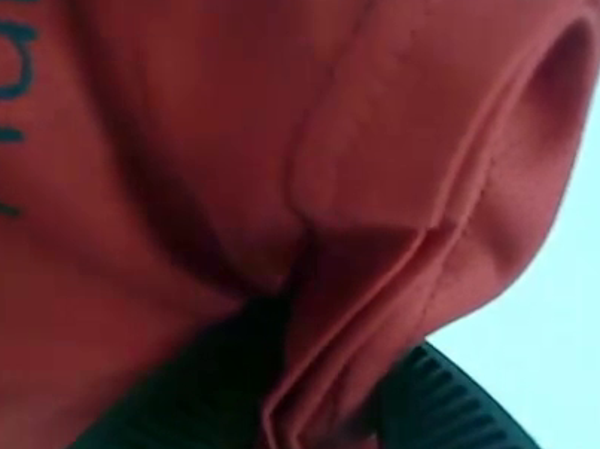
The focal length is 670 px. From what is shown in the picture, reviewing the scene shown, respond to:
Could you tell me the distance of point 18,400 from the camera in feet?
0.40

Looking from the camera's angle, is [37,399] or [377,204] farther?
[37,399]

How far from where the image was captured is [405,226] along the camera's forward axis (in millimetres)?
101

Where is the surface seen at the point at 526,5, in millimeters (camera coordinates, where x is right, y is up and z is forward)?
(32, 31, 94)

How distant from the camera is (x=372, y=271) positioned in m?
0.10

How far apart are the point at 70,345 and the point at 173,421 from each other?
3.3 centimetres

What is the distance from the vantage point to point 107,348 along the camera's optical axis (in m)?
0.12

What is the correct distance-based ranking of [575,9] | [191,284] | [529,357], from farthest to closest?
[529,357]
[191,284]
[575,9]

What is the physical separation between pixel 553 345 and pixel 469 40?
81mm

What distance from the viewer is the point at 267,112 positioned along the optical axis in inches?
4.13

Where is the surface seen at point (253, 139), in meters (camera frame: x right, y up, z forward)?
(-0.007, 0.013, 0.106)

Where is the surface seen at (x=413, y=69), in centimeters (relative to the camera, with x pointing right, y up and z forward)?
(1.7, 2.3, 9.8)

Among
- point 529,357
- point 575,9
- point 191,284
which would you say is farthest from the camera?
point 529,357

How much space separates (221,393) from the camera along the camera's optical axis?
0.10 meters

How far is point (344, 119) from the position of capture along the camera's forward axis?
0.10 m

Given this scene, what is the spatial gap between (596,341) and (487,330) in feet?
0.09

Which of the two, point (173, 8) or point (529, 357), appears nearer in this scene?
point (173, 8)

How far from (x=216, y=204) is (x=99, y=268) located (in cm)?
2.4

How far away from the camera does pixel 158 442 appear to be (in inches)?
3.71

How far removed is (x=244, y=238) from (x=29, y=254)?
0.04 metres

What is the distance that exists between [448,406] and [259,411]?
0.03 m

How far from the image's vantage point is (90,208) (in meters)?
0.11
